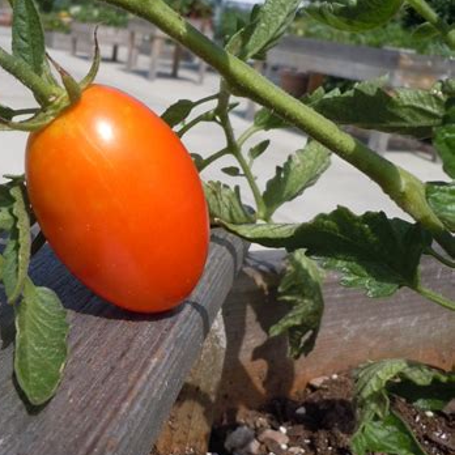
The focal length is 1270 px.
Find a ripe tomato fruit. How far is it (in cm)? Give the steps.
Pixel: (119, 200)
Edges: (72, 106), (171, 307)
Apparent size = √((171 - 72)² + (307 - 106)²) = 224 px
True size ≈ 6.5 cm
Depth = focal length · true size / apparent size = 1270 · 6.5 / 224 = 36.9 cm
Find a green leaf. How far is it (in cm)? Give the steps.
Pixel: (352, 246)
Edges: (221, 220), (417, 259)
Apparent size = √((417 - 221)² + (259 - 220)²) = 200 px
True size ≈ 6.0 cm
Depth = focal length · true size / apparent size = 1270 · 6.0 / 200 = 38.1 cm
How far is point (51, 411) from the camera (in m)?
0.333
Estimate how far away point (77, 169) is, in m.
0.355
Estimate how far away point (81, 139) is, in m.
0.355
